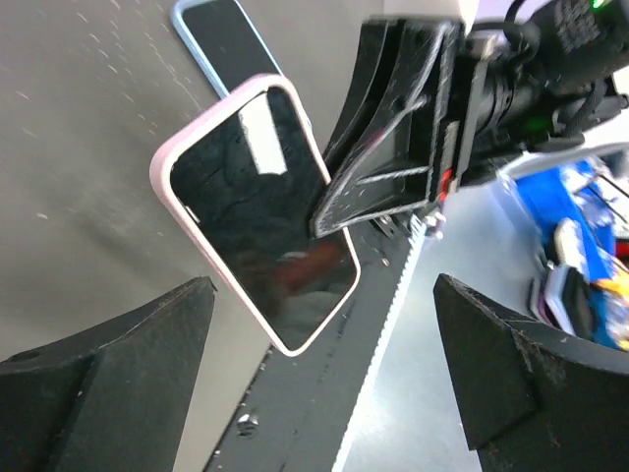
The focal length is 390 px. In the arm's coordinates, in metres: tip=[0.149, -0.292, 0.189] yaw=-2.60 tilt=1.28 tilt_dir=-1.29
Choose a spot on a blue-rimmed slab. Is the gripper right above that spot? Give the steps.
Blue-rimmed slab: at (221, 39)
Where the gripper would land: (247, 301)
Gap right in the picture ≈ 0.009 m, after correcting for the viewing angle (in raw pixels, the point is left of the landing spot)
Gap up in the picture ≈ 0.242 m
Picture right, in the arm's axes = (cos(yaw), sin(yaw)) = (cos(-2.60), sin(-2.60)) = (-0.857, -0.516)
Picture up, in the arm's axes = (-sin(yaw), cos(yaw)) = (0.516, -0.857)
Move = gap right * picture right + gap up * picture up = 0.009 * (-0.857, -0.516) + 0.242 * (0.516, -0.857) = (0.117, -0.212) m
Target = tip + move = (0.149, -0.292) + (0.117, -0.212) = (0.266, -0.504) m
Length of the move = sqrt(0.117^2 + (-0.212)^2) = 0.242 m
Lined up (within 0.02 m)? 0.242 >= 0.02, so no
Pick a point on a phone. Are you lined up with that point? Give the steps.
Phone: at (257, 211)
Where the gripper would land: (247, 301)
Gap right in the picture ≈ -0.010 m, after correcting for the viewing angle (in raw pixels, the point is right of the landing spot)
Gap up in the picture ≈ 0.039 m
Picture right, in the arm's axes = (cos(yaw), sin(yaw)) = (cos(-2.60), sin(-2.60)) = (-0.857, -0.516)
Picture up, in the arm's axes = (-sin(yaw), cos(yaw)) = (0.516, -0.857)
Move = gap right * picture right + gap up * picture up = -0.010 * (-0.857, -0.516) + 0.039 * (0.516, -0.857) = (0.029, -0.028) m
Target = tip + move = (0.149, -0.292) + (0.029, -0.028) = (0.178, -0.320) m
Length of the move = sqrt(0.029^2 + (-0.028)^2) = 0.040 m
Lined up (within 0.02 m)? 0.040 >= 0.02, so no
